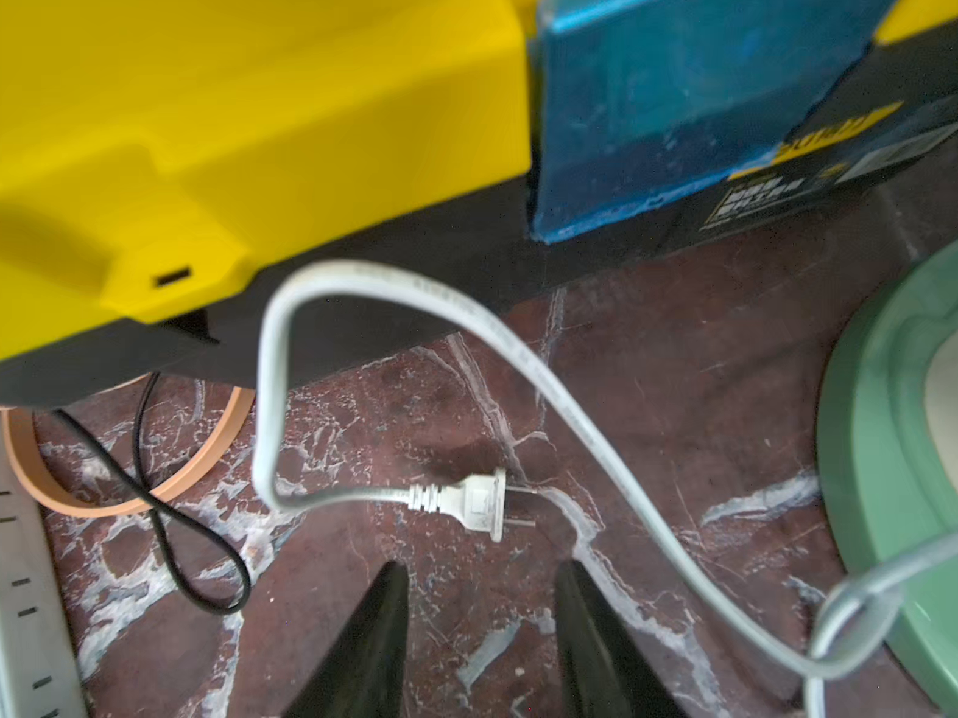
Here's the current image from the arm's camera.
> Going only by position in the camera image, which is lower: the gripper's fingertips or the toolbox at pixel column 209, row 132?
The gripper's fingertips are lower in the camera image.
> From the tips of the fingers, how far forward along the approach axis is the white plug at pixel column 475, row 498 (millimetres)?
That'd be 66mm.
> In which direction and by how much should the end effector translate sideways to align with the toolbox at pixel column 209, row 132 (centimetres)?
For the toolbox at pixel column 209, row 132: 3.9cm left.
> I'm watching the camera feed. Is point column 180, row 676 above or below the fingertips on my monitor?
In the image, point column 180, row 676 is below the fingertips.
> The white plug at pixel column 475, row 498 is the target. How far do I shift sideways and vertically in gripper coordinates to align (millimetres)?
Go 3mm left and 42mm down.
